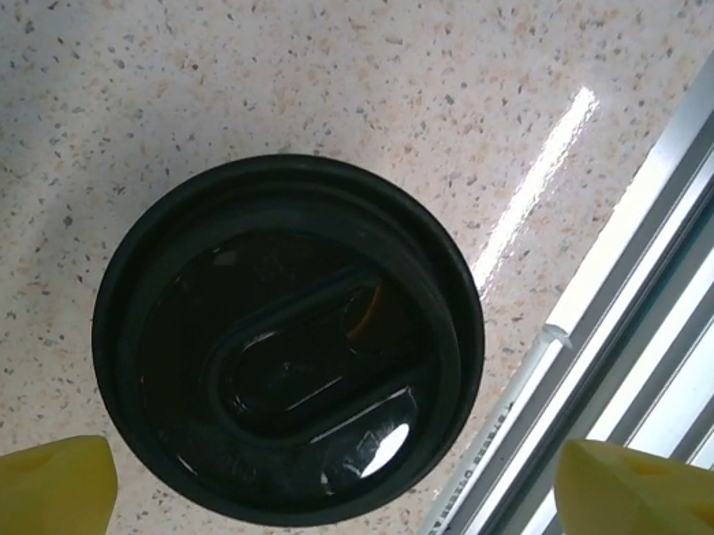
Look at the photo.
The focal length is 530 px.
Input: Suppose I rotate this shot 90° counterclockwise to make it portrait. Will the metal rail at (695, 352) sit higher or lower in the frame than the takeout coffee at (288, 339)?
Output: Higher
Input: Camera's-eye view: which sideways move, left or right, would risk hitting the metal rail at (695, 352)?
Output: Right
